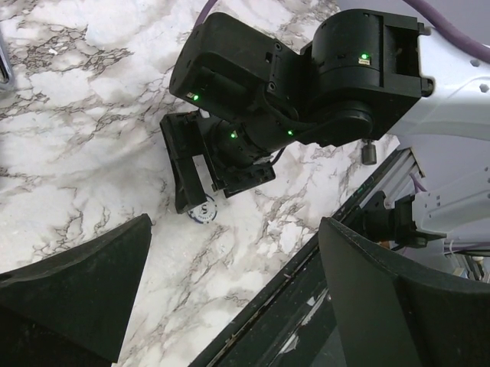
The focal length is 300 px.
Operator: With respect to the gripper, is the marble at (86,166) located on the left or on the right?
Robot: Left.
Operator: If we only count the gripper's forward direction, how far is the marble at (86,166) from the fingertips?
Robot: Approx. 153 millimetres.
